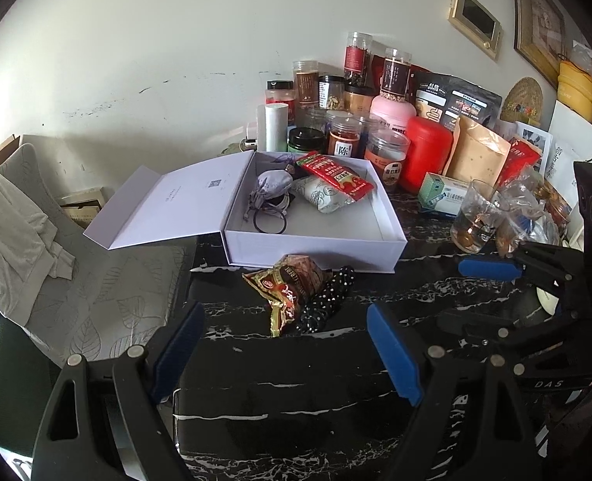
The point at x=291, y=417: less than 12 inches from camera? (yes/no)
Yes.
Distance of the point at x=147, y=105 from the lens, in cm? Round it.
Estimated at 46 centimetres.
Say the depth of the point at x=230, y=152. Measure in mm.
Depth: 538 millimetres.
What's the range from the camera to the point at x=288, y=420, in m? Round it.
Depth: 0.18 metres.
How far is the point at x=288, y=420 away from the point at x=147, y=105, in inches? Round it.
My estimate is 27 inches.
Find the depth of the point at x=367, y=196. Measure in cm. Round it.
43 centimetres.
